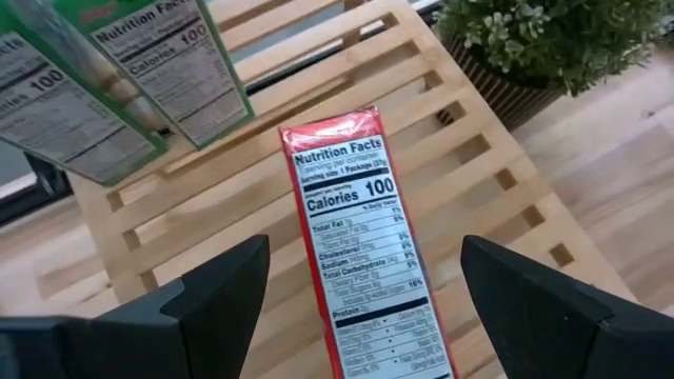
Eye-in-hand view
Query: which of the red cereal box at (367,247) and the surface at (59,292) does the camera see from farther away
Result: surface at (59,292)
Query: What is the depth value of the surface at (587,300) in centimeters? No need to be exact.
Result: 7
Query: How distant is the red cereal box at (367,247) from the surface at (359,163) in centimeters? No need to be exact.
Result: 3
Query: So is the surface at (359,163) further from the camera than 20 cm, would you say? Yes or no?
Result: no
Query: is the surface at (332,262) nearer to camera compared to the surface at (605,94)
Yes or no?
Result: yes
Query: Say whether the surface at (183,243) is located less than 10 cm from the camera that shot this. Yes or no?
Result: no
